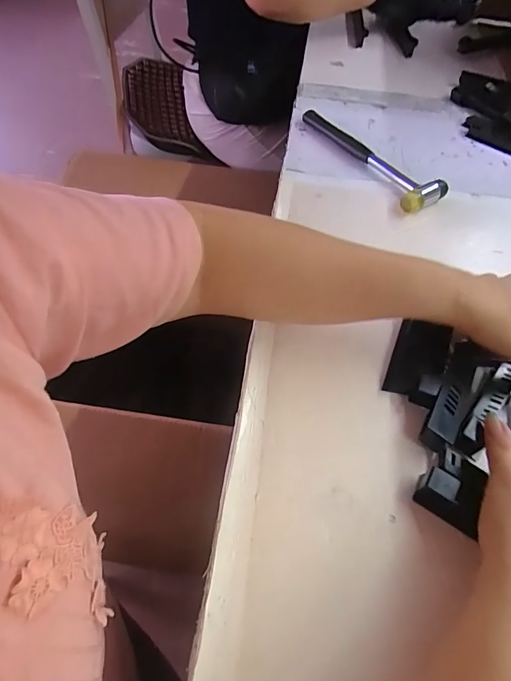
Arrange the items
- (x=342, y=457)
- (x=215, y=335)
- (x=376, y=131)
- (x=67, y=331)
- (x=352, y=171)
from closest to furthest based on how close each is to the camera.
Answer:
(x=67, y=331) < (x=342, y=457) < (x=352, y=171) < (x=376, y=131) < (x=215, y=335)

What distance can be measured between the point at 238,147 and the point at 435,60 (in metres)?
0.427

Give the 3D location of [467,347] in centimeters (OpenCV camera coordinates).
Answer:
(19.2, 0.6, 36.3)

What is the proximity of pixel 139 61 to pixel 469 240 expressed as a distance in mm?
1105

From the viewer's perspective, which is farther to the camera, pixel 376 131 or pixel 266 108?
pixel 266 108

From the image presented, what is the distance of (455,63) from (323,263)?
0.662 m

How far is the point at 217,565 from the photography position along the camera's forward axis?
26.1 centimetres

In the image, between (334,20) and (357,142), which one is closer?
(357,142)

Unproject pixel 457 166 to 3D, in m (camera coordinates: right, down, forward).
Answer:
(0.277, -0.238, 0.550)

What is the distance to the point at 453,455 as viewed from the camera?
30.2 centimetres

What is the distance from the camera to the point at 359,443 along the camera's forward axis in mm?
314

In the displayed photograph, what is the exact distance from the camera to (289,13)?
0.731 m

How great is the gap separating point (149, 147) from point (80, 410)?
0.666 meters

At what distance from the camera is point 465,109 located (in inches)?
25.20

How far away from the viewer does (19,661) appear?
18.1 centimetres

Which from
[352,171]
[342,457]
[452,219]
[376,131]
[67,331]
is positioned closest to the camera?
[67,331]

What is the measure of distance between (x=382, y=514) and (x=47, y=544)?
8.35 inches

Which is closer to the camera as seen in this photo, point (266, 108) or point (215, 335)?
point (215, 335)

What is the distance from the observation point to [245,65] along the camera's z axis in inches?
31.82

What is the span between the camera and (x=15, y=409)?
0.189 metres

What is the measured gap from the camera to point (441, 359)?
354 millimetres

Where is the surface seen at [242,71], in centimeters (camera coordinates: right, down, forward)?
(-2.7, -55.0, 81.9)

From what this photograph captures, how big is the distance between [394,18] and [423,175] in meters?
0.468
